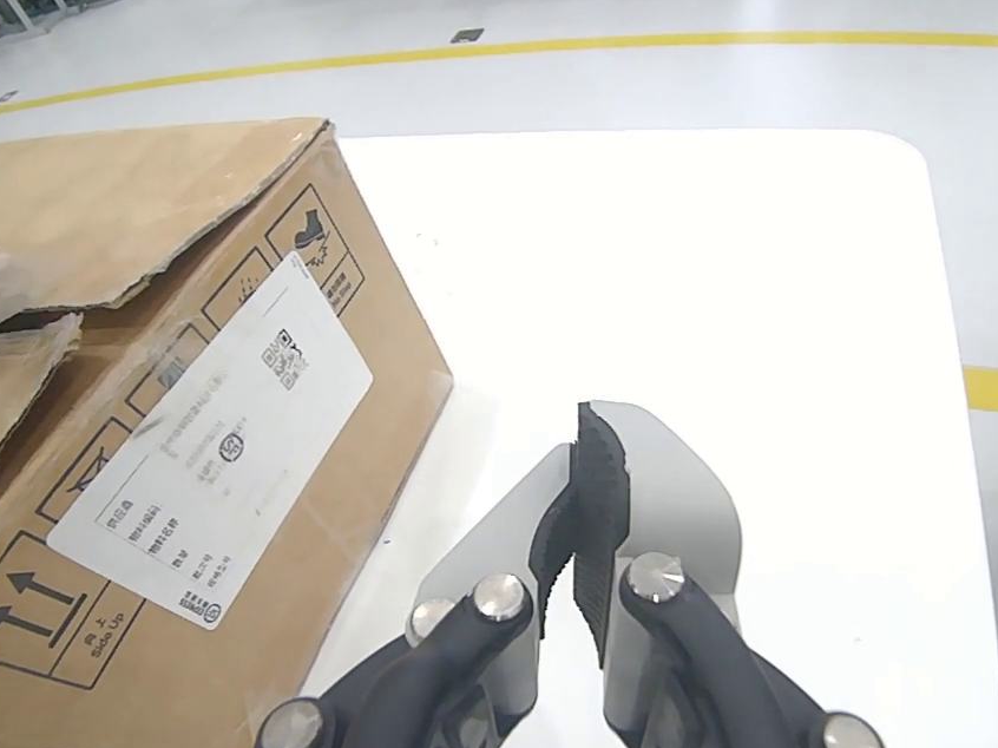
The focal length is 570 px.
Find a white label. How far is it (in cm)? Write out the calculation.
Pixel: (214, 434)
Endpoints: (126, 587), (340, 323)
Apparent size = √((340 - 126)² + (587 - 323)²) = 340 px
Physical size ≈ 12.7 cm
Distance = focal length × physical size / apparent size = 570 × 12.7 / 340 = 21.3 cm
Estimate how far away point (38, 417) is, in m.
0.159
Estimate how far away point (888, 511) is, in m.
0.270
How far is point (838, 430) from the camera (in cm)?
29.8
